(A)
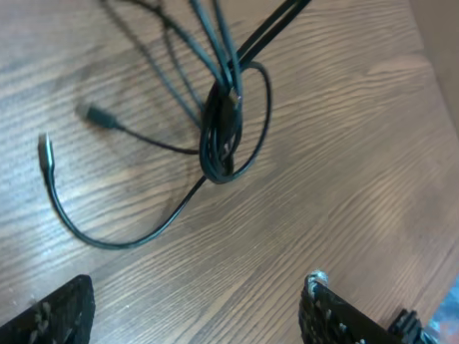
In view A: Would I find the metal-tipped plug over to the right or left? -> left
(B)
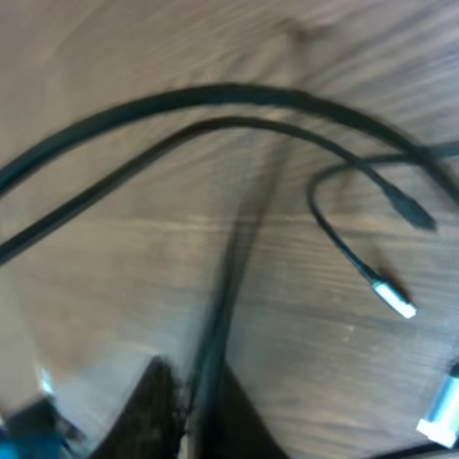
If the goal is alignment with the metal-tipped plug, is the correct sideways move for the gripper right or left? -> right
